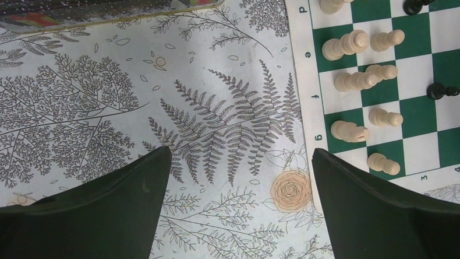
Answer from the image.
| gripper lateral delta to the chessboard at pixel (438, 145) | Right: 19 cm. |
| end effector to the chessboard axial | 6 cm. |
| L/R offset from the gripper to the black pawn at pixel (414, 3) | Right: 15 cm. |
| forward gap from the gripper tips along the approach axis to the black pawn at pixel (414, 3) | 13 cm. |
